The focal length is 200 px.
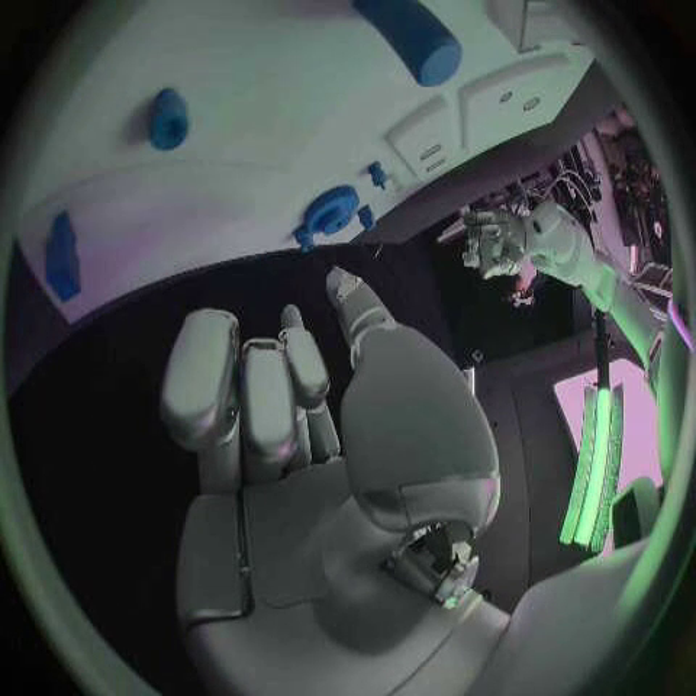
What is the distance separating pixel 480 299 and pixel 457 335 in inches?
21.90

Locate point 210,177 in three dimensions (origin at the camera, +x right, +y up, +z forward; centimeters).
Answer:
(-7.3, 7.5, 7.7)

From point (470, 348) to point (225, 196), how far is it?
3.15 m

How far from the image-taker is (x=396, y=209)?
296 mm

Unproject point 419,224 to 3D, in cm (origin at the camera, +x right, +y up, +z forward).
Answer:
(22.2, 28.7, 50.0)

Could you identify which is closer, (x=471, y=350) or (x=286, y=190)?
(x=286, y=190)

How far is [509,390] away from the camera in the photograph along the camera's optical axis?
1827mm

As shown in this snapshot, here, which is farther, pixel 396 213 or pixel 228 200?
pixel 396 213

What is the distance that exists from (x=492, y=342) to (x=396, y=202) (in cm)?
297.0

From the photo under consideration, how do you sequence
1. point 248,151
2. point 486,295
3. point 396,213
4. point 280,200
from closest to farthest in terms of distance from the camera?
point 248,151, point 280,200, point 396,213, point 486,295

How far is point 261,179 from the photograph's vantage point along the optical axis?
0.338ft

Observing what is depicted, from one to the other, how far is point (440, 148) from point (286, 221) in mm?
163

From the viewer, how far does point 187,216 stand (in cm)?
8.9

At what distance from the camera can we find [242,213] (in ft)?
0.41

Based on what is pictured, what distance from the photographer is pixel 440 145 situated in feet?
0.43

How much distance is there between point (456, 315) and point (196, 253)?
3058 mm

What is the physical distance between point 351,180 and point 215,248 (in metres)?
0.13

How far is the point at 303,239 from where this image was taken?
19.7 centimetres

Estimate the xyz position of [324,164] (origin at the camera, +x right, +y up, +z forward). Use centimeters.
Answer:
(-1.5, 10.8, 12.0)

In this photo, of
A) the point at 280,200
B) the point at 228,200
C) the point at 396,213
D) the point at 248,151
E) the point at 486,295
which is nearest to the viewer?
the point at 248,151

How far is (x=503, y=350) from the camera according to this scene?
2272 millimetres

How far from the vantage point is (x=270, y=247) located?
204 millimetres
